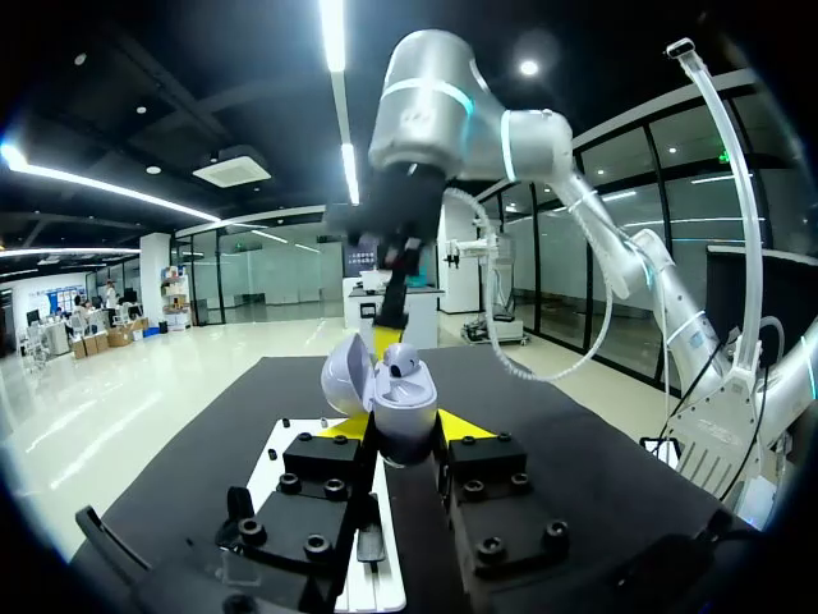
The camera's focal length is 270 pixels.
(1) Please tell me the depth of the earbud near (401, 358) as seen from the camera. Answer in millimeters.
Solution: 110mm
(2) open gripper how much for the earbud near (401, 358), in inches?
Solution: 0.5in
